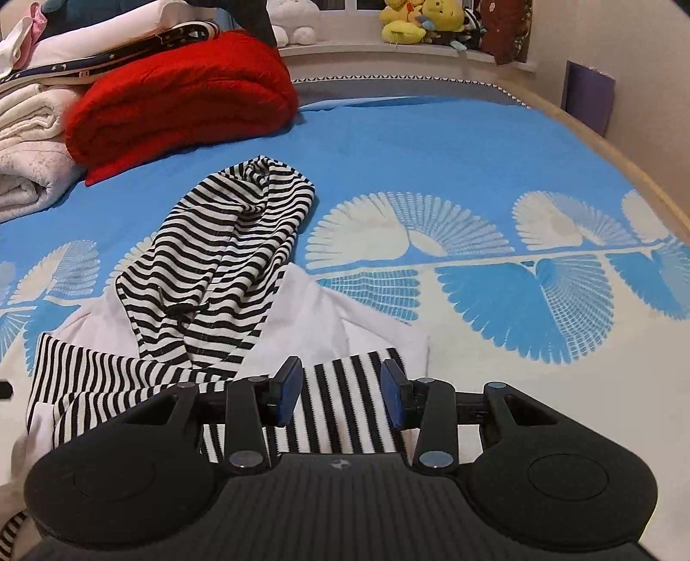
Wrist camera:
1. What's the distance to the spot at pixel (286, 345) from the camera position? Tell me briefly.
That's 291 millimetres.
2. I'd like to know which is nearer the camera: the spot at pixel (336, 337) or the blue bedspread seen at (431, 151). Tell me briefly.
The spot at pixel (336, 337) is closest.
3. Which is further into the scene, the striped hoodie seen at (207, 276) or the spot at pixel (579, 420)? Tell me briefly.
The striped hoodie seen at (207, 276), by depth.
4. distance from camera to the spot at pixel (75, 256)? Tell me briefly.
Maybe 417 millimetres.
5. closer one? the spot at pixel (503, 36) / the spot at pixel (326, 427)
Tell me briefly.
the spot at pixel (326, 427)
6. Depth estimate for the spot at pixel (425, 446), please. Tell me briefly.
Its depth is about 62 millimetres.
